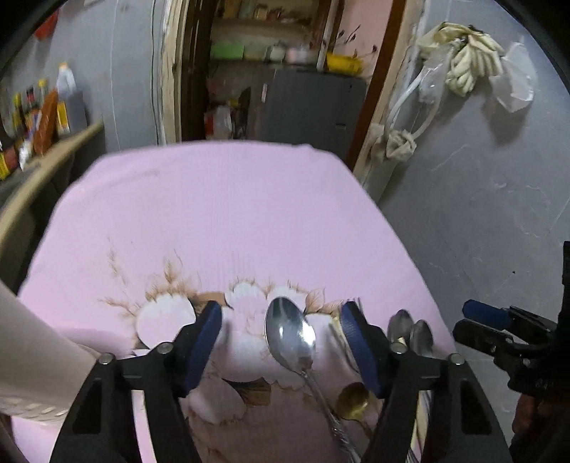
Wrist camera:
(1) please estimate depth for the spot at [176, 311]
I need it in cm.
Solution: about 14.8 cm
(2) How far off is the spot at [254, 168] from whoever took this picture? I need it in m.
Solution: about 0.298 m
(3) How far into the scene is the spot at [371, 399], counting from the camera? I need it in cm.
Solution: about 12.0 cm
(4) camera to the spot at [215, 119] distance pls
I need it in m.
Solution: about 1.277 m
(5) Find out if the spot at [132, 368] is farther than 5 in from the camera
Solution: no
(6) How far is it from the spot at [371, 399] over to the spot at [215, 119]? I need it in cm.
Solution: about 161.4 cm
